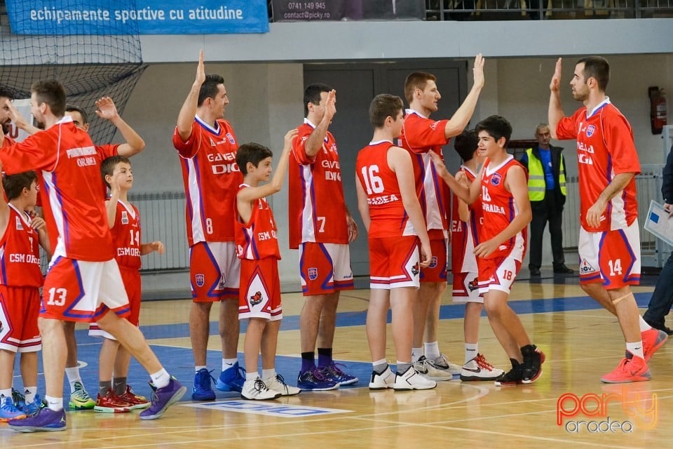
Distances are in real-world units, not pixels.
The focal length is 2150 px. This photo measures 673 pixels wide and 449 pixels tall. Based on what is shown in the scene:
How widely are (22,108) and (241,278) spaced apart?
11.8 ft

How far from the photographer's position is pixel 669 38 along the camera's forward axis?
34031 mm

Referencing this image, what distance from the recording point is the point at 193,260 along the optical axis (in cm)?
1503

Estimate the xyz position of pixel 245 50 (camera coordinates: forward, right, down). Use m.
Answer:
(30.20, -1.27, -2.44)

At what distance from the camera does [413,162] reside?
15.6 meters

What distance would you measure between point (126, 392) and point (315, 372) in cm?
158

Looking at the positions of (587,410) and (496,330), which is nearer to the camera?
(587,410)

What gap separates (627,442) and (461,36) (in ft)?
72.1

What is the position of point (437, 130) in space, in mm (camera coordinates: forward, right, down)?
(14773, 690, -647)

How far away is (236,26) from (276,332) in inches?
620

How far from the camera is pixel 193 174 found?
14.9 m

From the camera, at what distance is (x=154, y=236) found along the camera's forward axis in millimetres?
33969

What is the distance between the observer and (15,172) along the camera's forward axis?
39.8ft

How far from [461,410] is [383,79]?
23919 millimetres

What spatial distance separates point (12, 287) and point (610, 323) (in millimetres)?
9290

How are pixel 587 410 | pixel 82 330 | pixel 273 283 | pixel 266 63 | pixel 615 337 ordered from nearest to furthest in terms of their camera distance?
pixel 587 410 < pixel 273 283 < pixel 615 337 < pixel 82 330 < pixel 266 63

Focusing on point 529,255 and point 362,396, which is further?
point 529,255

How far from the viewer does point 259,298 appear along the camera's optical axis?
1428 cm

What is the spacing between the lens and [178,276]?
34.8 meters

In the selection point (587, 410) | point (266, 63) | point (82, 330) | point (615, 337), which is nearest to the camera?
point (587, 410)

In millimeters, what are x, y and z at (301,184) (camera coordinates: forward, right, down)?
(15609, -251, -292)

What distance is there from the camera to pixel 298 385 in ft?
50.1

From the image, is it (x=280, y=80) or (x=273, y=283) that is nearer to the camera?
(x=273, y=283)
